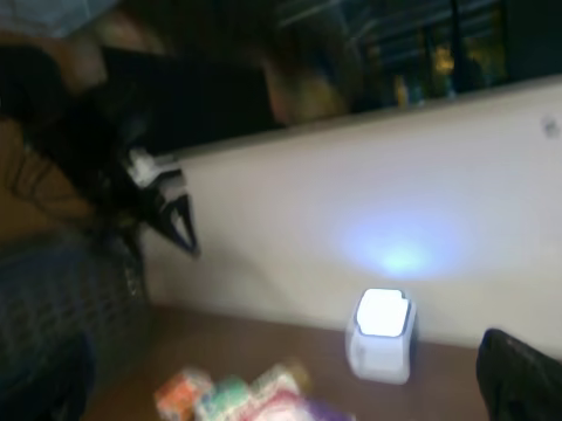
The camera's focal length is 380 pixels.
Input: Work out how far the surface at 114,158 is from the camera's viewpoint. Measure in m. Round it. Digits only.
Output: 0.43
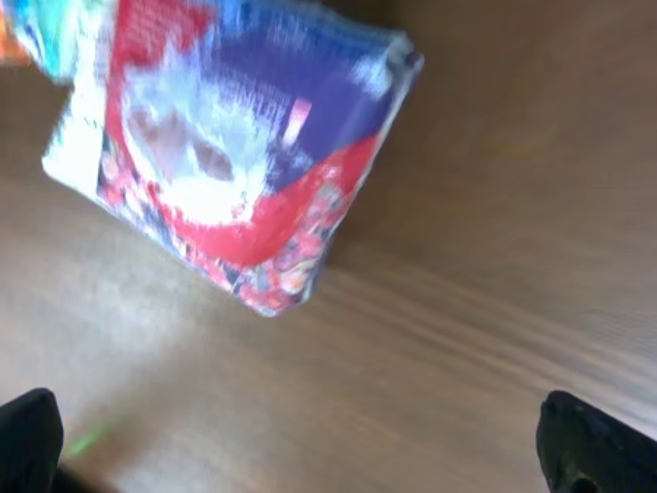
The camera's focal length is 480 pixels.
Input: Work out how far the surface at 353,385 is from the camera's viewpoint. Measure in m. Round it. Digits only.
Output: 0.27
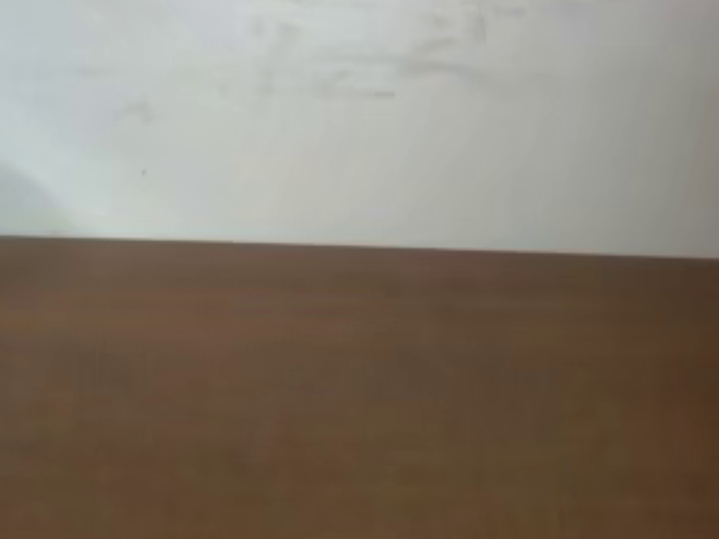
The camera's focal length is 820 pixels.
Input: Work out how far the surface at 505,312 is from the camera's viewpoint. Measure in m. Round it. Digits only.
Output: 0.56
